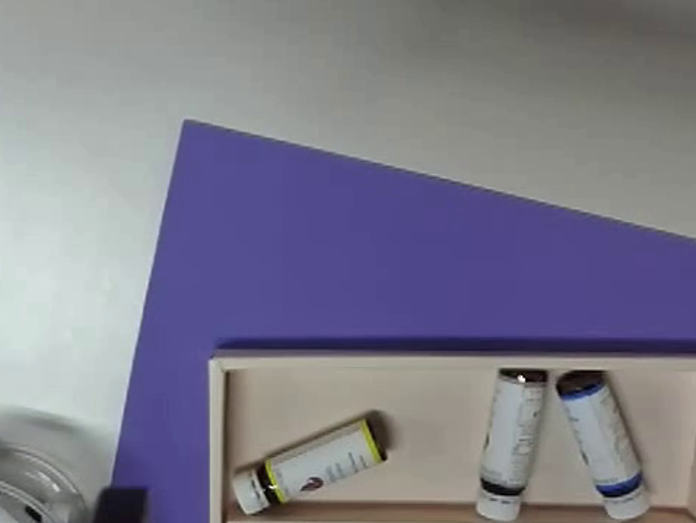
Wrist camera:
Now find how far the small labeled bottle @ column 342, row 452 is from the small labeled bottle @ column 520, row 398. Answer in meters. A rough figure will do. around 0.09 m
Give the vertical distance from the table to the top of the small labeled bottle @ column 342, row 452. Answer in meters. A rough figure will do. around 0.03 m
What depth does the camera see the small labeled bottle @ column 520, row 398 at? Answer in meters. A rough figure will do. around 0.53 m
